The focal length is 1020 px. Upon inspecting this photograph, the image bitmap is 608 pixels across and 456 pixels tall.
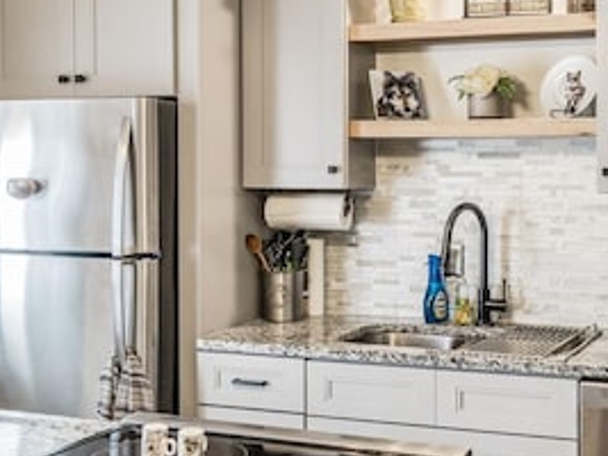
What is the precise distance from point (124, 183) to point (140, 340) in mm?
493

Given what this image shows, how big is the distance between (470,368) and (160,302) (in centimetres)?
102

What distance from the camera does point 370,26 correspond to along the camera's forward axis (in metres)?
3.45

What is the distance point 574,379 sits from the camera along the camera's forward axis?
2.86 metres

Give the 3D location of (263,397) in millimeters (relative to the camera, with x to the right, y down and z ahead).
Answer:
(-125, 535, 3302)

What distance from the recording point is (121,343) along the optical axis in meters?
3.26

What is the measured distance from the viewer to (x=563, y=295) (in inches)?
137

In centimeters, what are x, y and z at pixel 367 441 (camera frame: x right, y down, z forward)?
(13, 41, 200)

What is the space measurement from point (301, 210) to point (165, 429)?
1.99 metres

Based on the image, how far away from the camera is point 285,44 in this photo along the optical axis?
3518 millimetres

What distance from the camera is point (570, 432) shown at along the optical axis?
113 inches

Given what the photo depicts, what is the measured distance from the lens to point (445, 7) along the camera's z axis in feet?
11.8

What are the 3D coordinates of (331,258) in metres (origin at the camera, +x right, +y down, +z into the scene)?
(0.11, 0.11, 3.84)

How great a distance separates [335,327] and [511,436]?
83 centimetres

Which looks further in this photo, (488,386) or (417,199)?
(417,199)

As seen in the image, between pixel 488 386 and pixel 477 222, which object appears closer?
pixel 488 386

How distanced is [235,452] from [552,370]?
4.08 feet

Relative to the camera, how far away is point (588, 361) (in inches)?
114

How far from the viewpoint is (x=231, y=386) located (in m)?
3.35

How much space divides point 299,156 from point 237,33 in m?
0.49
